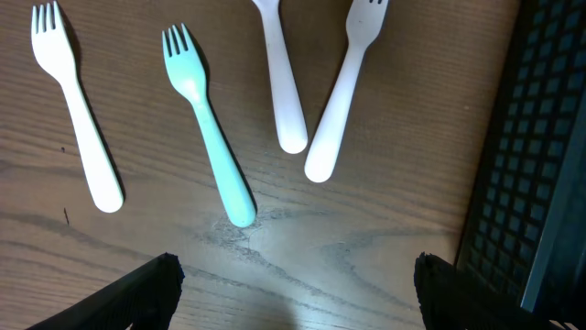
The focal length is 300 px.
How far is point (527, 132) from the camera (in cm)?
18.9
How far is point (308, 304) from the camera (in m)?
0.252
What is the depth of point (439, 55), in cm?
22.3
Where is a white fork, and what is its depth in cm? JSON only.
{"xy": [51, 49], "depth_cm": 21.2}
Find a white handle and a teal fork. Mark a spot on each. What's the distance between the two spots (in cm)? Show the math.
White handle: pixel (320, 163), depth ≈ 22.9 cm
Teal fork: pixel (186, 71), depth ≈ 21.3 cm
Offset in the image plane ≈ 11.8 cm
Depth offset = 22.9 - 21.3 = 1.6 cm
Distance = √(offset in the image plane² + depth offset²) = √(11.8² + 1.6²) = 11.9 cm
